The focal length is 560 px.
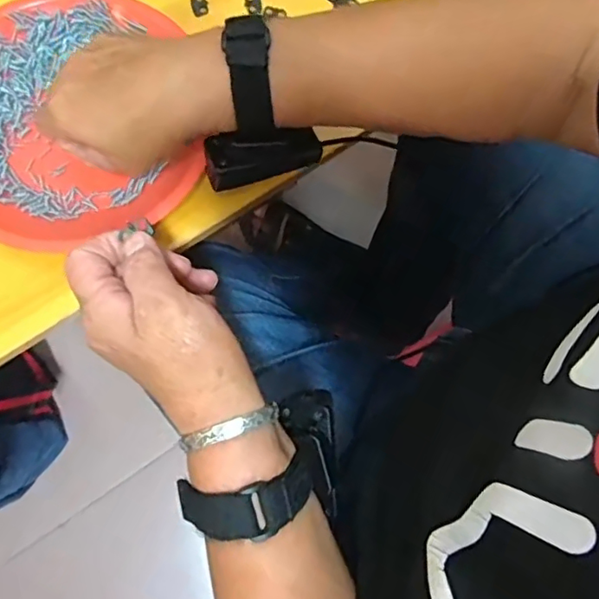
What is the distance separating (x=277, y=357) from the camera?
449mm

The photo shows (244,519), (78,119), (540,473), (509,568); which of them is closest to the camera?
(509,568)

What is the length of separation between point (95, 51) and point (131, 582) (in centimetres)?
76.3

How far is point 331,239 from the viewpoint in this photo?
850 millimetres

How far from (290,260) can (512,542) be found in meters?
0.637

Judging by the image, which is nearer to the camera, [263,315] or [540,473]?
[540,473]

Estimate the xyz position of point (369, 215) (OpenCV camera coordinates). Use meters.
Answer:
(0.101, -0.127, 0.841)

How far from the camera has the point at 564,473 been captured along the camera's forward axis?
225 millimetres

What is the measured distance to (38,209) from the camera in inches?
14.63

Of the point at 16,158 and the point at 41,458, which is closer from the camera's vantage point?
the point at 16,158

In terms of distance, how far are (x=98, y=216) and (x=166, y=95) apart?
0.116 meters

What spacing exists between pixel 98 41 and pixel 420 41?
0.618ft

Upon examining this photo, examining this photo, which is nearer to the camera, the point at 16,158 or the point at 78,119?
the point at 78,119

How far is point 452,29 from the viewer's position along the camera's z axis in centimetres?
27.9

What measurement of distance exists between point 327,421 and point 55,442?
23.61 inches

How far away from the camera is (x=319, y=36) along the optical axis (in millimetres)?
290

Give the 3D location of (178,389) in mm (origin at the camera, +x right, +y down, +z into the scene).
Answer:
(-59, 43, 270)

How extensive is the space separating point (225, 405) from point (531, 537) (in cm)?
13.9

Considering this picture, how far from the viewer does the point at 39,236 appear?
13.97 inches

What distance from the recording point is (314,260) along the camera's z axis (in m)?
0.837

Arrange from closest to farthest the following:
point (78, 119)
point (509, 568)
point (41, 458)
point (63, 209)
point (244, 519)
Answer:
point (509, 568), point (244, 519), point (78, 119), point (63, 209), point (41, 458)

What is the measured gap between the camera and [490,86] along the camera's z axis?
0.292m

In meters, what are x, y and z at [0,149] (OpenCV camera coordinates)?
(-0.211, -0.106, 0.379)
